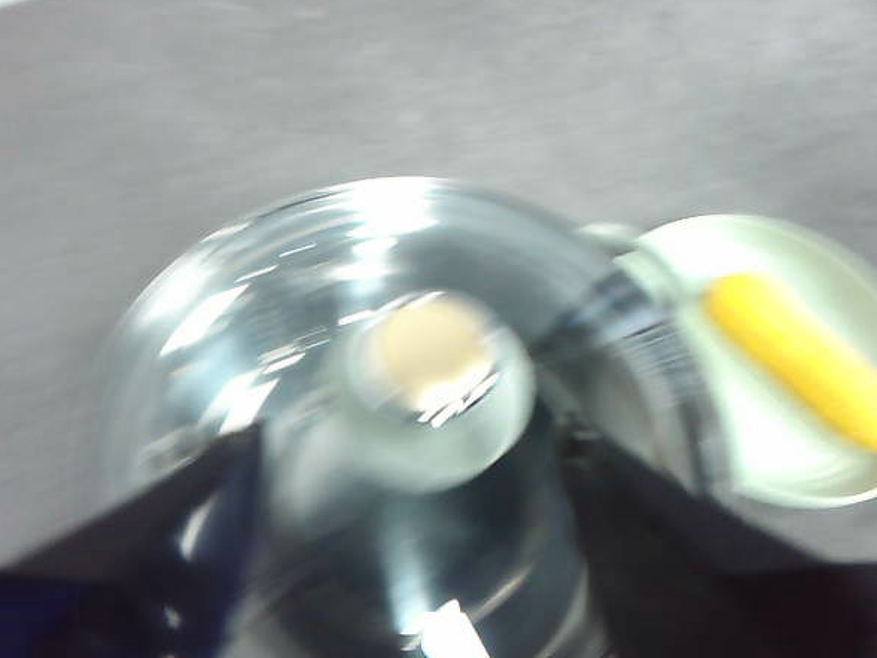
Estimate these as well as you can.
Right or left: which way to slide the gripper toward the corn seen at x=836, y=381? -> Right
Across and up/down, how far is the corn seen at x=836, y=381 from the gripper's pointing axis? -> Right by 25.2 cm, down by 11.5 cm
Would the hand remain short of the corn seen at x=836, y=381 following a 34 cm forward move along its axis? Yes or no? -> No
